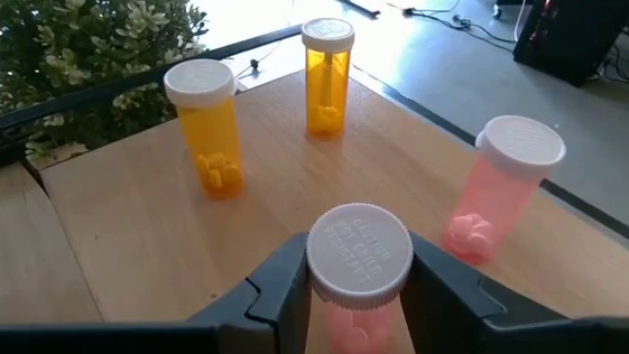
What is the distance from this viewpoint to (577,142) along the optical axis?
175.7 cm

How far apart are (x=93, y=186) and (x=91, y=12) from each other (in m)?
0.139

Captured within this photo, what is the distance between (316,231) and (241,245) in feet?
0.255

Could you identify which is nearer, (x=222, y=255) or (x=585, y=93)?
(x=222, y=255)

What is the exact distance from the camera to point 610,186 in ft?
5.098

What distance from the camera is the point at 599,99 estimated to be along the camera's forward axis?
6.658 feet

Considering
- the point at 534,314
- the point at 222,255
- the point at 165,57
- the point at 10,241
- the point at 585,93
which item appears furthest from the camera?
the point at 585,93

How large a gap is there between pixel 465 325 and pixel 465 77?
7.710 ft

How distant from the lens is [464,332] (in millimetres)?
63

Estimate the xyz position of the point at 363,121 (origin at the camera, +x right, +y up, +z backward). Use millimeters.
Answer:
(31, 34, -227)

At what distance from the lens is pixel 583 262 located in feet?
0.521

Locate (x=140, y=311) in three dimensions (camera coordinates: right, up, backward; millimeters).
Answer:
(-67, -52, -139)

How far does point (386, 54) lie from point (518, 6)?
1.371 m

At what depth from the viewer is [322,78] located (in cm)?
19.0

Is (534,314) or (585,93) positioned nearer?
(534,314)

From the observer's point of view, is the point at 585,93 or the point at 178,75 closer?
the point at 178,75

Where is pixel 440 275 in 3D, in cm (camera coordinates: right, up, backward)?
(2.6, -2.1, -7.5)

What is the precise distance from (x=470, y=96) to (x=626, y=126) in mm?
806

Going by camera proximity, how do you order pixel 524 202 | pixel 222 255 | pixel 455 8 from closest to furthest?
pixel 524 202 < pixel 222 255 < pixel 455 8

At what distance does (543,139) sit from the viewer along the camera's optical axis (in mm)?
120

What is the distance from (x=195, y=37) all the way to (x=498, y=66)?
2.388 m

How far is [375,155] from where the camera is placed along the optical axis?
8.06 inches

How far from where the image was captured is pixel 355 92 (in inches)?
9.86
